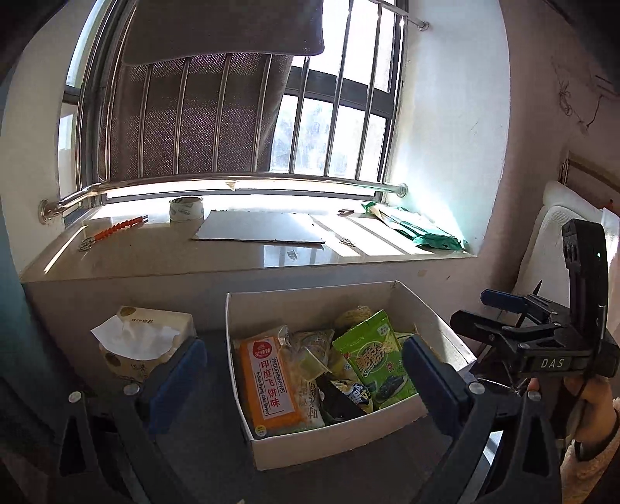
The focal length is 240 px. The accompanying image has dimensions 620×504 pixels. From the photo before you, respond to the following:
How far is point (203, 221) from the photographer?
1.789 ft

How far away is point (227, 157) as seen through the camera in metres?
0.669

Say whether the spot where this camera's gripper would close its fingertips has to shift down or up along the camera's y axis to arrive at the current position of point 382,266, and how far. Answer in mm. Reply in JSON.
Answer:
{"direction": "up", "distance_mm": 40}

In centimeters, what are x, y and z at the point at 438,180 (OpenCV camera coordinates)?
(48.1, -32.1, 72.9)

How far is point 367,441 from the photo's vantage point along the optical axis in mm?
238

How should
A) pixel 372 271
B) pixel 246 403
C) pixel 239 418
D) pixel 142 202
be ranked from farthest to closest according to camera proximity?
pixel 142 202
pixel 372 271
pixel 239 418
pixel 246 403

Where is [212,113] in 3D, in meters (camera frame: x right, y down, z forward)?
(-0.283, -0.475, 0.576)

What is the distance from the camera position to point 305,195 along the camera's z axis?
0.919 meters

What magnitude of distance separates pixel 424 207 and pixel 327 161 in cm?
40.8

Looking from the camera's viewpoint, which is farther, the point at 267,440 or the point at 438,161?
the point at 438,161

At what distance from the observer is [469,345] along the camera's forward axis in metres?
0.991

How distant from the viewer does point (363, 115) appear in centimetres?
71.9

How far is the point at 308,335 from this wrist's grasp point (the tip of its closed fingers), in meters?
0.238

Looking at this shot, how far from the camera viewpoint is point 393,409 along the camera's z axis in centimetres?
18.7

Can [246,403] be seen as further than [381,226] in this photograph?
No

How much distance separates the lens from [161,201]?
0.695 m

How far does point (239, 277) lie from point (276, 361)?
15.5 cm

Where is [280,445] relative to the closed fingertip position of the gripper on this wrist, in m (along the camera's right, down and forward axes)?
(-0.020, 0.111, 0.026)

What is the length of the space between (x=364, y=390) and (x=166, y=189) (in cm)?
84.2

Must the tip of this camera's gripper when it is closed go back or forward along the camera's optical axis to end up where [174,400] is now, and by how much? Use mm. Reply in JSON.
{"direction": "back", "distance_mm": 57}

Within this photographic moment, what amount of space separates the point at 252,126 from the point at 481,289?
38.88 inches

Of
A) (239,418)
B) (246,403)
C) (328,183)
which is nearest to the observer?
(246,403)

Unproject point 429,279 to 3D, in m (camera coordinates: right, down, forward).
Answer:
(0.319, 0.027, 0.556)

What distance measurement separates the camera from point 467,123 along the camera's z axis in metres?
0.546

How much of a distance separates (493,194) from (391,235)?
1.197 ft

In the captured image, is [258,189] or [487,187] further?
[258,189]

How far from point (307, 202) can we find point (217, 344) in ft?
1.980
